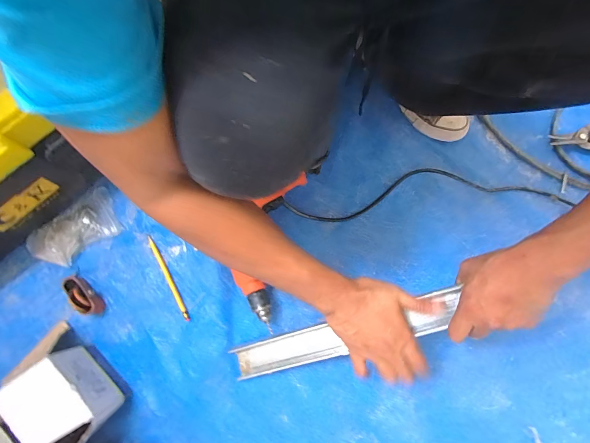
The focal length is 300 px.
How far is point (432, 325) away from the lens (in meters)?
0.423

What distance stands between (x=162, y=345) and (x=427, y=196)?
1.788 ft

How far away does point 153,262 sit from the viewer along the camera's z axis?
53.0 centimetres

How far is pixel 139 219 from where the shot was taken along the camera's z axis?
546 millimetres

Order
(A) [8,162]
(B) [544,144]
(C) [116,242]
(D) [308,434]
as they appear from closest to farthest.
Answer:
(A) [8,162]
(D) [308,434]
(C) [116,242]
(B) [544,144]

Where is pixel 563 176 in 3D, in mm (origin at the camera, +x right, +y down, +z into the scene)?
(524, -88, 583)

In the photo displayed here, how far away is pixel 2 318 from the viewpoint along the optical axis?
0.492m

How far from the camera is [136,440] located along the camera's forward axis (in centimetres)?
46.1

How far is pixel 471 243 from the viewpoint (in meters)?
0.564

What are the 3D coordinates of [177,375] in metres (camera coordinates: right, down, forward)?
(-0.189, 0.246, 0.478)

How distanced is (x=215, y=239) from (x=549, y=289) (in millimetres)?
367

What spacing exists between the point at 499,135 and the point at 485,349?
0.419 m

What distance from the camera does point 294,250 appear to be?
0.360 m

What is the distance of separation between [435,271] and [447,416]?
234mm

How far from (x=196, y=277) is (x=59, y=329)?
23.2cm

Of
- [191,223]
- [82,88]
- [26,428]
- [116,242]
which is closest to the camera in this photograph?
[82,88]

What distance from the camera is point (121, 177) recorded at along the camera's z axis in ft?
0.818

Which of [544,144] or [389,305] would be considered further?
[544,144]

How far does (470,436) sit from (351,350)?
27.1 cm

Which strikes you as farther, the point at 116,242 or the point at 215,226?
the point at 116,242

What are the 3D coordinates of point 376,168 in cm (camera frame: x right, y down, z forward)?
(15.9, -10.4, 58.4)

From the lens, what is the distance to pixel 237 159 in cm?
21.4
